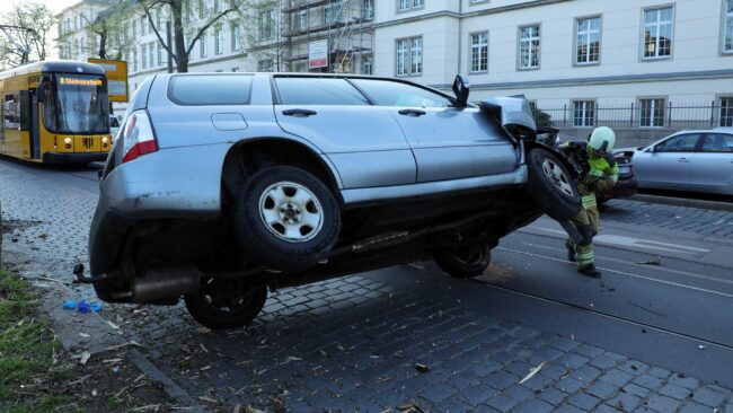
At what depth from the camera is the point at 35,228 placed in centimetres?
892

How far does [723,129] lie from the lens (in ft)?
40.6

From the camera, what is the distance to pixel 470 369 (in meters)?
4.03

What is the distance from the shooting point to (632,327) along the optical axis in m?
4.81

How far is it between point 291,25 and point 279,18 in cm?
145

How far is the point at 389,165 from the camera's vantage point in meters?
4.26

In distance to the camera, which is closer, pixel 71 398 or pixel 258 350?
pixel 71 398

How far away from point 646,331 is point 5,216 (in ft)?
31.8

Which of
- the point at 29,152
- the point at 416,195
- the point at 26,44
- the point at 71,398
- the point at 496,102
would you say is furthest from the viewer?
the point at 26,44

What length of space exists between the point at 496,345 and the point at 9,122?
22181mm

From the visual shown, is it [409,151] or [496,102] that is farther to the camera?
[496,102]

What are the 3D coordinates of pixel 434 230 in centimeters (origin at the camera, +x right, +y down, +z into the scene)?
(54, 19, 491)

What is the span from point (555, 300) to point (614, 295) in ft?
2.05

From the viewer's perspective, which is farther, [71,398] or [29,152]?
[29,152]

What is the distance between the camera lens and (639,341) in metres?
4.53

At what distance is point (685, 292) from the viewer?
5855 millimetres

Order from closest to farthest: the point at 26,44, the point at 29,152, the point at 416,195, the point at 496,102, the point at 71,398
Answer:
the point at 71,398
the point at 416,195
the point at 496,102
the point at 29,152
the point at 26,44

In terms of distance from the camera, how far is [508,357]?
422 centimetres

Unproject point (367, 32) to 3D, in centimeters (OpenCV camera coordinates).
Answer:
(4, -1122, 4012)

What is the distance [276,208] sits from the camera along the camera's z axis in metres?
3.68

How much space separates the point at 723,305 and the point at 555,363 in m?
2.33

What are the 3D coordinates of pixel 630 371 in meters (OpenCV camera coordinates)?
(1.69, 1.05, 3.97)

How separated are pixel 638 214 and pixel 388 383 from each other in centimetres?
901
